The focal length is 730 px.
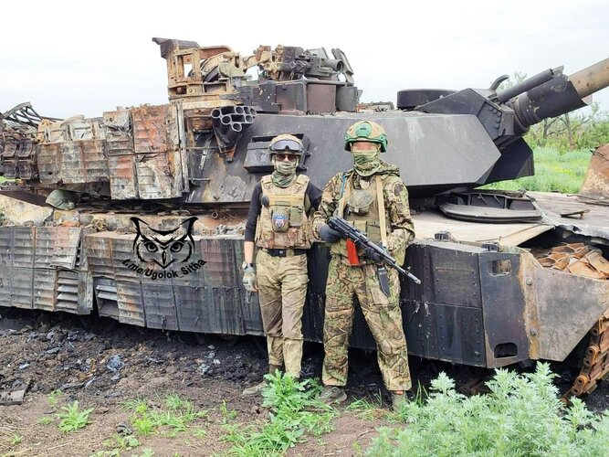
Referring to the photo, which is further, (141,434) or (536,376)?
(141,434)

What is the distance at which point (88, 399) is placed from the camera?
6.01 meters

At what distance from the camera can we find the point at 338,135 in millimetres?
6492

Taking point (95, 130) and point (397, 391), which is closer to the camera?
point (397, 391)

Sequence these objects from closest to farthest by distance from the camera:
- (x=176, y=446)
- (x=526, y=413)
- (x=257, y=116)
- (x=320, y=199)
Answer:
(x=526, y=413)
(x=176, y=446)
(x=320, y=199)
(x=257, y=116)

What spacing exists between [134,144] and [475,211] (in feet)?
10.8

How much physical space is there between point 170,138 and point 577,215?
3.85 meters

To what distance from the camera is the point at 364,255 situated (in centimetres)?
530

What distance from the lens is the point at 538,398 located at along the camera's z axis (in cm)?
348

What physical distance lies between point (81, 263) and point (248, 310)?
6.69 ft

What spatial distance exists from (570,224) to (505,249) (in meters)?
1.11

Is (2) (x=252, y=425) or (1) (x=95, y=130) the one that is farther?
(1) (x=95, y=130)

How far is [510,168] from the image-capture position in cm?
787

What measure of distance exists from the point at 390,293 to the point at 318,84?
2812mm

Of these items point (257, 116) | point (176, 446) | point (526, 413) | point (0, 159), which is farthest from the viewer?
point (0, 159)

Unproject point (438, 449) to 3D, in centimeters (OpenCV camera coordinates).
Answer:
(62, 102, 339)

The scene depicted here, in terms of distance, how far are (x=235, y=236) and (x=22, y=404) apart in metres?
2.23

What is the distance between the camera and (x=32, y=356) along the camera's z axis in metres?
7.32

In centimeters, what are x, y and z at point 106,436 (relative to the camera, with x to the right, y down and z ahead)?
(-135, 142, 499)

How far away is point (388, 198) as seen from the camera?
5.30 metres

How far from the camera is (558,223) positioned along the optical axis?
6051mm

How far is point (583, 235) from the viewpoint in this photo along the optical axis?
580 cm

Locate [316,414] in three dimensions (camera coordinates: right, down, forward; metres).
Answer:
(0.09, 1.34, 5.27)
